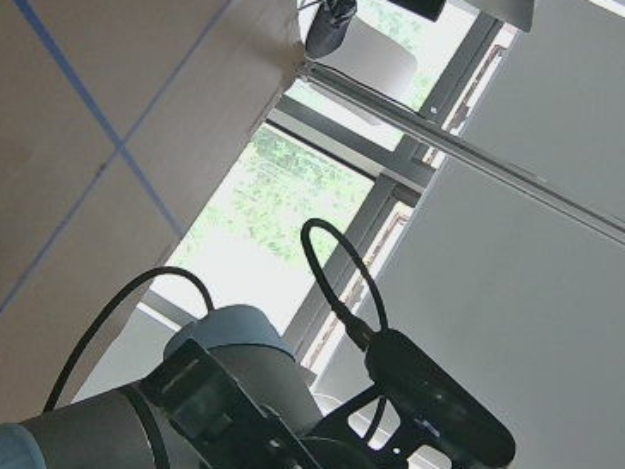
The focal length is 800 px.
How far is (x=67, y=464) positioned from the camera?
433 mm

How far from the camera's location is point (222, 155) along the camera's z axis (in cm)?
135.4

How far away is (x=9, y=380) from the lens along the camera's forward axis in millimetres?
1085

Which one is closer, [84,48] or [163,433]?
[163,433]

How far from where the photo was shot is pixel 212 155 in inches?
51.71

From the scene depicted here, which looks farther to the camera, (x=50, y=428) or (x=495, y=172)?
(x=495, y=172)

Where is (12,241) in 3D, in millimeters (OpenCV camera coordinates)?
(-338, 7, 910)

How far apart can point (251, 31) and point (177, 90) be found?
0.614 ft

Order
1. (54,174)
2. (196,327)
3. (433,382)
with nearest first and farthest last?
(433,382) < (196,327) < (54,174)

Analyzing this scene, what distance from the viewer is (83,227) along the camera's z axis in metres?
1.04

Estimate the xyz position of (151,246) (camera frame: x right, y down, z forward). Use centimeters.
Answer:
(-25.7, 1.9, 128.5)

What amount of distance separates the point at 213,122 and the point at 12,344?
442mm

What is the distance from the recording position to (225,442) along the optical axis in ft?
0.93

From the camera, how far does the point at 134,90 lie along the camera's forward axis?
3.193 feet

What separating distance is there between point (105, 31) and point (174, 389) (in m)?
0.65

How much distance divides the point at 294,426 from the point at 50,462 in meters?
0.14

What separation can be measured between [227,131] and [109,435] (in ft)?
2.99

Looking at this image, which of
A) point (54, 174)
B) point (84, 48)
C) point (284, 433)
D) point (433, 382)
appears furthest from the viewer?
point (54, 174)

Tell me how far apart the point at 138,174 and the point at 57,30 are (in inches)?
13.58

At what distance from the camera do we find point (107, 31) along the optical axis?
85.5 cm

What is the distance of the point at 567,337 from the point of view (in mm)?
2401

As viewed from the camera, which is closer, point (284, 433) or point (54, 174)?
point (284, 433)

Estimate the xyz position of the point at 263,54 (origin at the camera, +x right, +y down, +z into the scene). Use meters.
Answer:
(-0.079, -0.291, 1.280)
